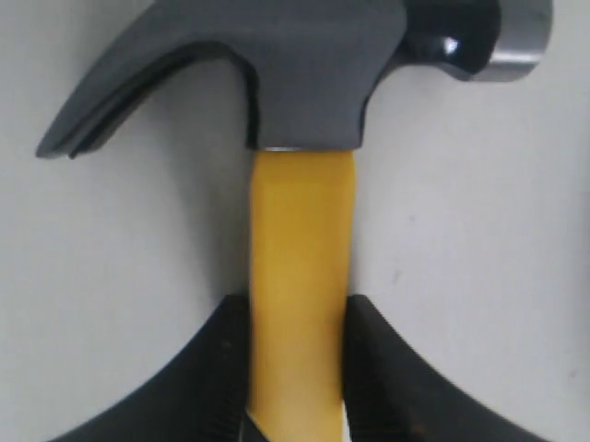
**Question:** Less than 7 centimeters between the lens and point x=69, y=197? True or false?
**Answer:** false

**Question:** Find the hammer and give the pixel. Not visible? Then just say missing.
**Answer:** x=300, y=221

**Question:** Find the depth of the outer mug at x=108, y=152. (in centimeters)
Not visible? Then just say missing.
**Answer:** missing

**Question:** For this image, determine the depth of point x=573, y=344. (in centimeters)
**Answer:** 13.4 centimeters

